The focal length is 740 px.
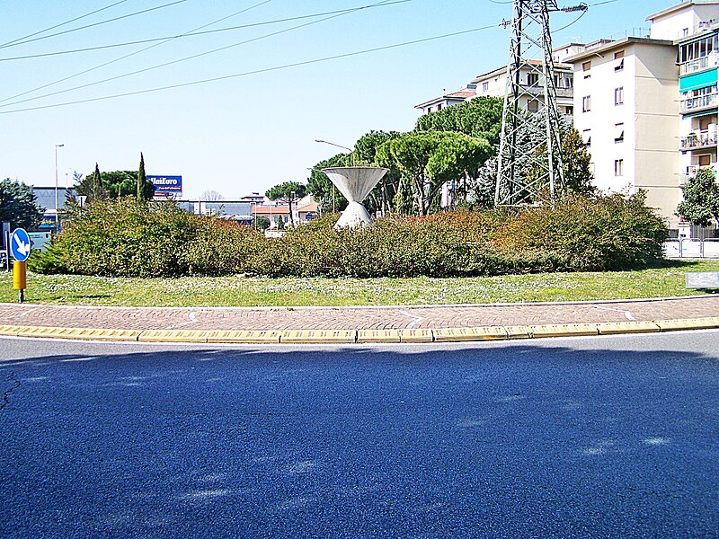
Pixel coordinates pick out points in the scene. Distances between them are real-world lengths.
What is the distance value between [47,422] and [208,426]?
1324 mm

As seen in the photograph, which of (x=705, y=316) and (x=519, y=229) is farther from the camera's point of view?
(x=519, y=229)

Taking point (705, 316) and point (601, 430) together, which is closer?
point (601, 430)

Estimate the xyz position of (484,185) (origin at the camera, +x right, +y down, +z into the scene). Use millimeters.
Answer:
(8863, -5940, 52500)

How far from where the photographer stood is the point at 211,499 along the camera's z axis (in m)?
4.40

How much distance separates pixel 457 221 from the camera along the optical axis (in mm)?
21219

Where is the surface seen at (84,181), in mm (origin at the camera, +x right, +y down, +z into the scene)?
(-26595, -8488, 71938)

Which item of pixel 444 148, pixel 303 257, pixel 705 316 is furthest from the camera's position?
pixel 444 148

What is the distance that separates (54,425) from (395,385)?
10.2ft

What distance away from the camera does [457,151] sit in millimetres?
53500

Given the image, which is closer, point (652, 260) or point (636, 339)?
point (636, 339)

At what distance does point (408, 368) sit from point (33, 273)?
532 inches

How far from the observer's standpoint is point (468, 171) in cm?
5553

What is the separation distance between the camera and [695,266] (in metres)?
19.3

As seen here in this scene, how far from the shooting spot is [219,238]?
18.4m

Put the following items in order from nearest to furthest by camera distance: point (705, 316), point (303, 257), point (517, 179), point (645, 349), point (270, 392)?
point (270, 392) < point (645, 349) < point (705, 316) < point (303, 257) < point (517, 179)

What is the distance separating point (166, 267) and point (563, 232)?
959cm

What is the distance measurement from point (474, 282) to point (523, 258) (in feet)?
8.08

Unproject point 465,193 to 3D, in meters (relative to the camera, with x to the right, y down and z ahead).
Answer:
(8.39, -6.04, 59.03)

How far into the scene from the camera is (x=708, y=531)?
153 inches

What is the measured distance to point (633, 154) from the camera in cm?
5375

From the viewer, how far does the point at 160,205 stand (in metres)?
19.5

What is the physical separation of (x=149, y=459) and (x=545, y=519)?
268 cm
